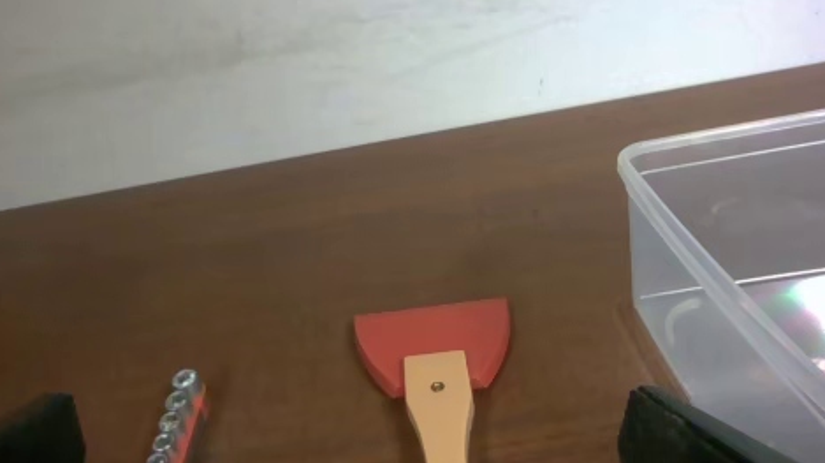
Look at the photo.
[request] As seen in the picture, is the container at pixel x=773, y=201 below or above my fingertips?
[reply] above
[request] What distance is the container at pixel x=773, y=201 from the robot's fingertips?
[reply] 310 mm
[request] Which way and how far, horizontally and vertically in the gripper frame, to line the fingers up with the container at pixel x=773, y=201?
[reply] right 225 mm, down 54 mm
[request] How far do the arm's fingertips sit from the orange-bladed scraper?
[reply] 243 mm
